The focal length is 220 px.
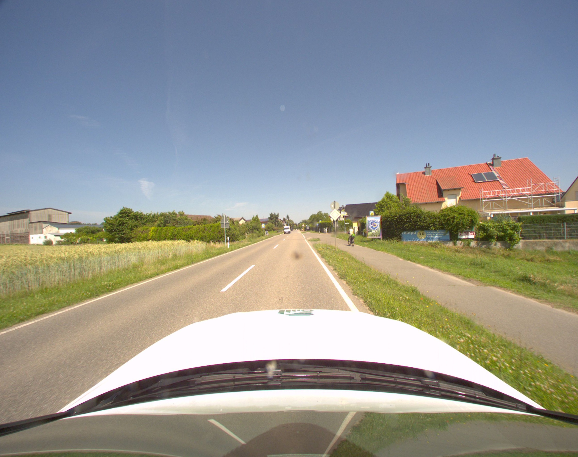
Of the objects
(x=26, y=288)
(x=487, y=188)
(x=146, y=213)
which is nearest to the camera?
(x=26, y=288)

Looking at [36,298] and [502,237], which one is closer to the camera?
[36,298]

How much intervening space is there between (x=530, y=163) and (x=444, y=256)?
28.2 meters

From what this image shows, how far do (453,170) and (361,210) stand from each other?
31.7 meters

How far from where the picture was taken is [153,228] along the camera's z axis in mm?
37523

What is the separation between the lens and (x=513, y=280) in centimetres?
712

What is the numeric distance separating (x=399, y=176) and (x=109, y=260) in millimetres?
36213

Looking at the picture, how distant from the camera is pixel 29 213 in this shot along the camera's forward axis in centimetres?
6916

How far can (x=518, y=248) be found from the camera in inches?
678

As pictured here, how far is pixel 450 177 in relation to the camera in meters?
29.8

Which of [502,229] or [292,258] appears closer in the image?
[292,258]

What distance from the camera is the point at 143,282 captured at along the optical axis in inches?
274

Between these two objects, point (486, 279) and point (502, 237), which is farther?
point (502, 237)

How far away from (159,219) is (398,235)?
3779 cm

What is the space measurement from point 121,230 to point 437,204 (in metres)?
52.2

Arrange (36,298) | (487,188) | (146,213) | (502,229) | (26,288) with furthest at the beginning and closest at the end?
(146,213) → (487,188) → (502,229) → (26,288) → (36,298)

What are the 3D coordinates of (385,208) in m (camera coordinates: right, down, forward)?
(11.04, -2.16, 25.77)

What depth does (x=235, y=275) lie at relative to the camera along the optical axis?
23.7 feet

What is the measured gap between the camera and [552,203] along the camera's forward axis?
23.2 m

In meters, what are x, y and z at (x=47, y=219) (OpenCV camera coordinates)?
(-81.91, -2.55, 72.18)

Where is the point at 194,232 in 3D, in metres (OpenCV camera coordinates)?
(-14.45, 0.76, 31.82)

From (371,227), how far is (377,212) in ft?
18.0

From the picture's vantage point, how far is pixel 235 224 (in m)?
35.3
